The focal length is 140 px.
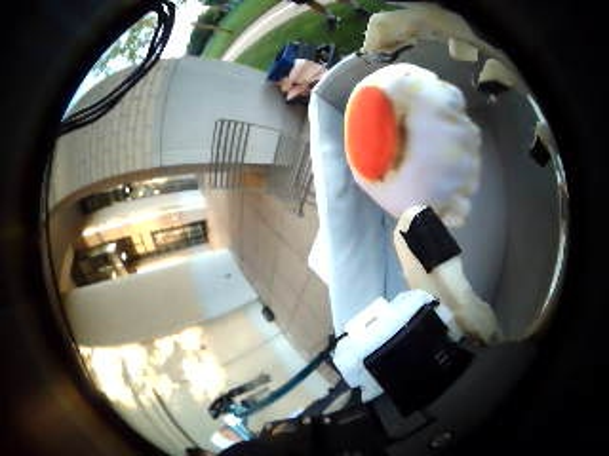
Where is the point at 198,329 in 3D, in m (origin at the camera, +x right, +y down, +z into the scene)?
(-2.110, 2.142, 2.092)

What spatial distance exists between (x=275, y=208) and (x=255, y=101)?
3.957ft

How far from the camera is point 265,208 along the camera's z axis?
199.6 cm

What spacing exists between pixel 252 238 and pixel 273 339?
205.0 centimetres

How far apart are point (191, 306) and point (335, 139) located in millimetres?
3896

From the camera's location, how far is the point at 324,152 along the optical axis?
0.434 ft

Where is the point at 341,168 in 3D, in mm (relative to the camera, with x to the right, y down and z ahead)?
(42, -61, 148)

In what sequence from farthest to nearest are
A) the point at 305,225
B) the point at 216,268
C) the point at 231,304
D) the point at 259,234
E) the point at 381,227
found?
the point at 216,268, the point at 231,304, the point at 259,234, the point at 305,225, the point at 381,227

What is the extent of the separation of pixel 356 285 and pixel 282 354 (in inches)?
122.96

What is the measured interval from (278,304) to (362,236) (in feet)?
8.627

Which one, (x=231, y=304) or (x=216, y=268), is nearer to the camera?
(x=231, y=304)

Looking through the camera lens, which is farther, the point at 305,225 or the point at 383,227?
the point at 305,225

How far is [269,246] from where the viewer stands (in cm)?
212.5

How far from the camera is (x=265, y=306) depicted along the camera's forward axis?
269.0 centimetres

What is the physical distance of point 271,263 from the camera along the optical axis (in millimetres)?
2189

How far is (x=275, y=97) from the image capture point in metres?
0.932

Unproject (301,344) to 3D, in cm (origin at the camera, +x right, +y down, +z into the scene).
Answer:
(-2.3, 213.8, 209.9)

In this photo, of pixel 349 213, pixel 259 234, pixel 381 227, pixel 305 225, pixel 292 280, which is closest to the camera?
pixel 349 213

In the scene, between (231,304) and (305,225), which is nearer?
(305,225)

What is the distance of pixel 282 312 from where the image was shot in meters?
2.303

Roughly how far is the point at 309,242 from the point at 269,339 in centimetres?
236.5

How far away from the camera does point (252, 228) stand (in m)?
2.469

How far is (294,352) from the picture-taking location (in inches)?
86.61
